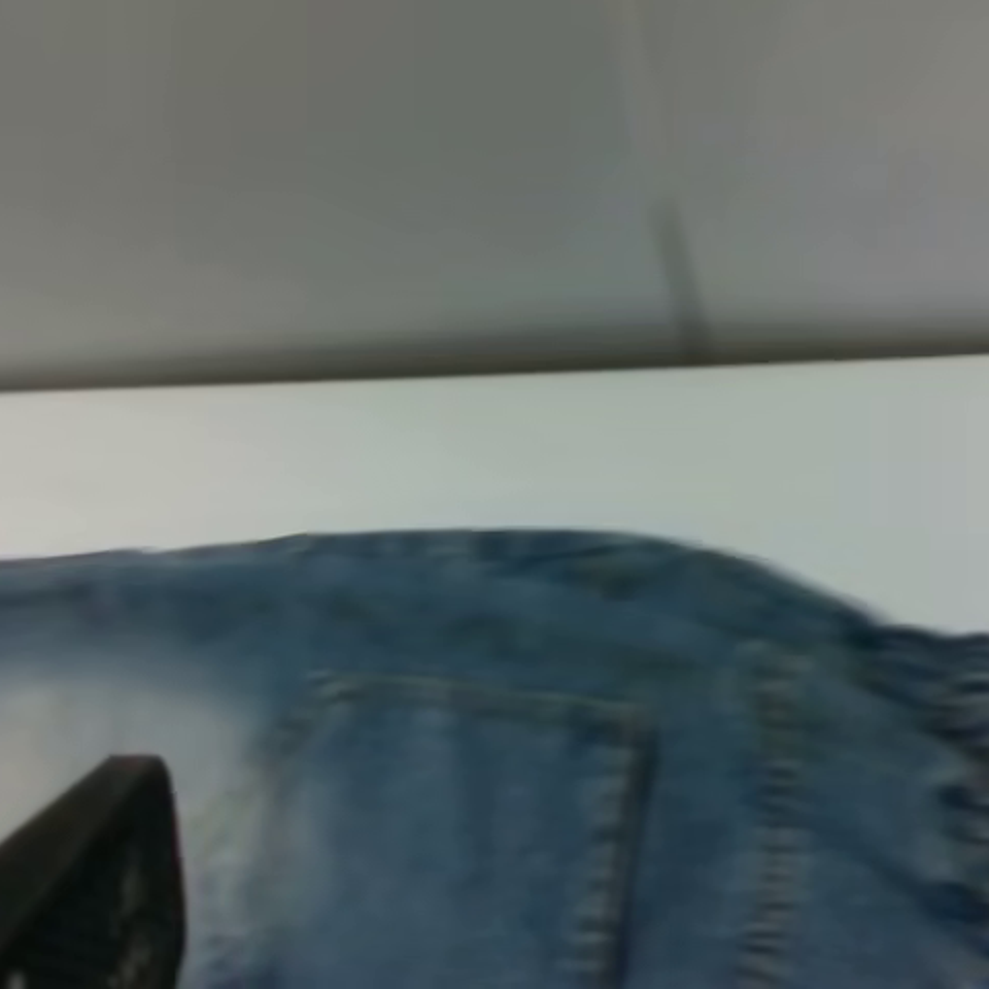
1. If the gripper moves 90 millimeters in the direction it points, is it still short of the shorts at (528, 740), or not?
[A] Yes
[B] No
A
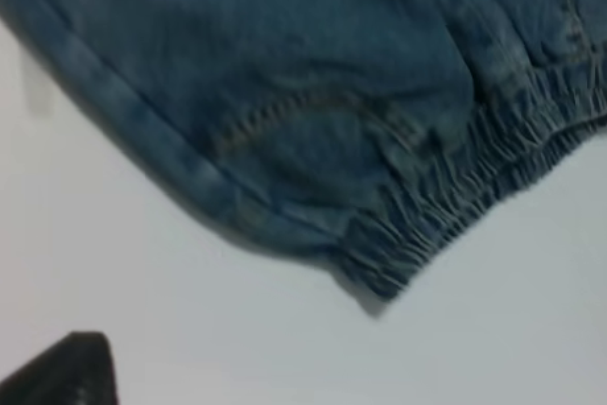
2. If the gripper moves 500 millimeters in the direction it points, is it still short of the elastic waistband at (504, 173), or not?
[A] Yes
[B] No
B
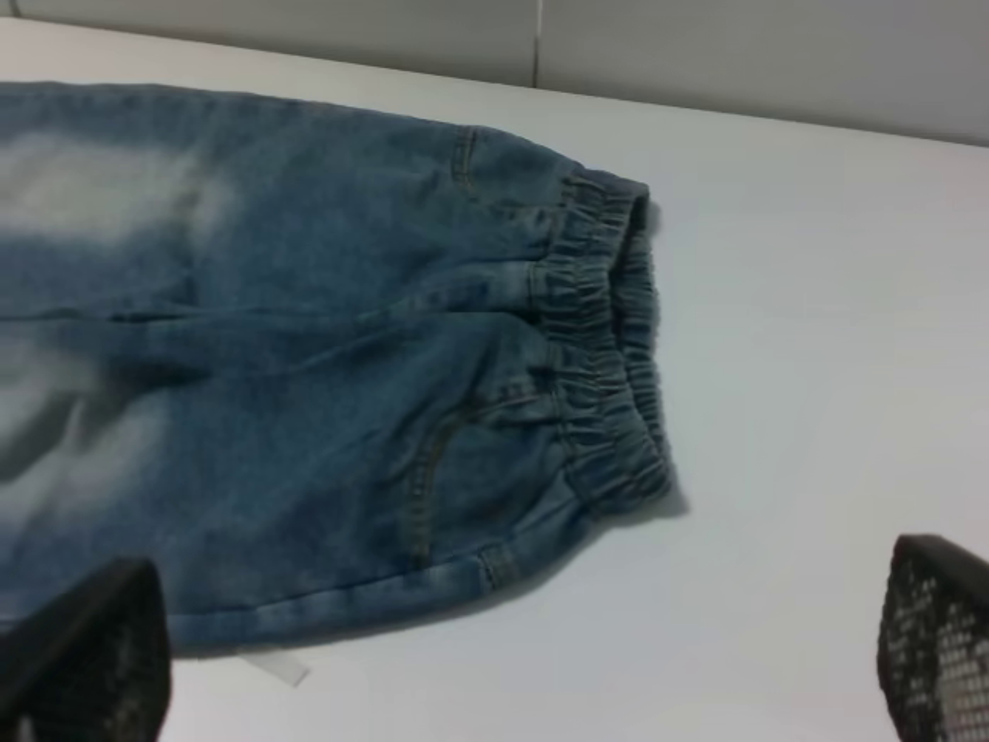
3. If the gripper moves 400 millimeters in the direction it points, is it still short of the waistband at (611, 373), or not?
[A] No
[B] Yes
A
